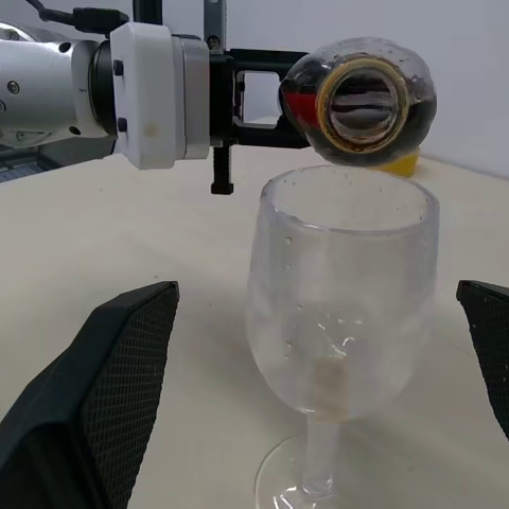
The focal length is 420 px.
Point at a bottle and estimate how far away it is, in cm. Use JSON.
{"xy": [357, 76], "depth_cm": 15.3}
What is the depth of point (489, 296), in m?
0.091
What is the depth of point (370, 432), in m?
0.275
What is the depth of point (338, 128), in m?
0.164
